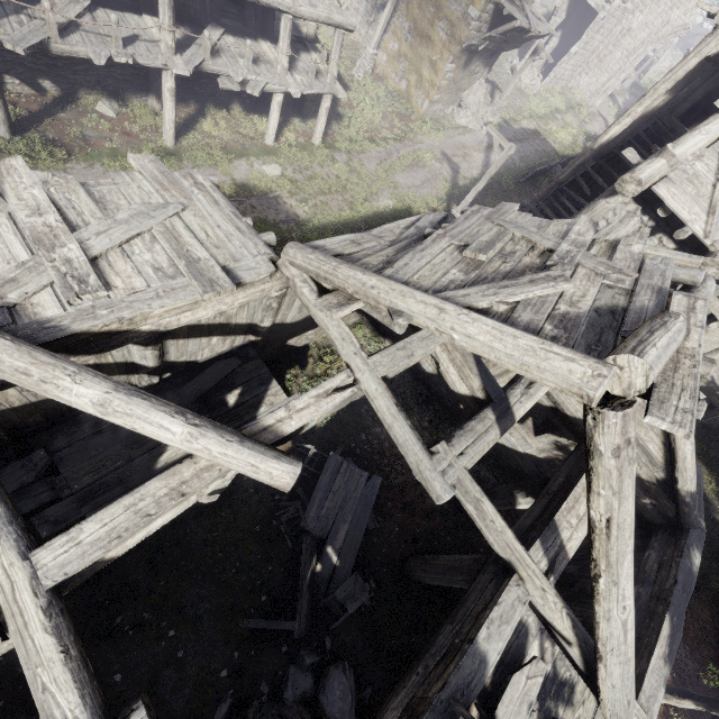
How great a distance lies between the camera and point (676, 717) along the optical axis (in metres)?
8.25

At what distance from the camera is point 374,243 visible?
7.26m

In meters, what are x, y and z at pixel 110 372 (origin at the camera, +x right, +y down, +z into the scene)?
(-4.19, 0.22, 6.05)

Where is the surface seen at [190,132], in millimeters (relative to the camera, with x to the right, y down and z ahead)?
(-6801, -9151, 14461)

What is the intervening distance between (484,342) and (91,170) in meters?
13.7

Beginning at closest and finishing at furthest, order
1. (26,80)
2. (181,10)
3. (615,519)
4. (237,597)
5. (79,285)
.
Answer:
(615,519)
(79,285)
(237,597)
(26,80)
(181,10)

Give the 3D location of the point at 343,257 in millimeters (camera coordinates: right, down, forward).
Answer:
(-299, -1866, 6598)

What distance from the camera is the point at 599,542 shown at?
404cm

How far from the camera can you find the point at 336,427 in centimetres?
1021

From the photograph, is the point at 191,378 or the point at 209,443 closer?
the point at 209,443

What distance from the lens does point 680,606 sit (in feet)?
21.0

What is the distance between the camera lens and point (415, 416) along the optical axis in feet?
38.3

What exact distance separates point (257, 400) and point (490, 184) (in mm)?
21592

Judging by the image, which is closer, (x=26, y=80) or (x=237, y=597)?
(x=237, y=597)

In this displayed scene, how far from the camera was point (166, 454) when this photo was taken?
6941 mm

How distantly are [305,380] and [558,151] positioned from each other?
1198 inches

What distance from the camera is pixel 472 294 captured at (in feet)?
16.0

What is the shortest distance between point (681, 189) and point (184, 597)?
13.9 metres

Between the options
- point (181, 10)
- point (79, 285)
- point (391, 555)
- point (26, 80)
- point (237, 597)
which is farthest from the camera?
point (181, 10)

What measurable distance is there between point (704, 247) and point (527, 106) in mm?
29492

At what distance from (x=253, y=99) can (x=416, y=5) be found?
12116 mm

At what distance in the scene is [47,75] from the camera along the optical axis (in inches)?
472

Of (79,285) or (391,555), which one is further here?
(391,555)
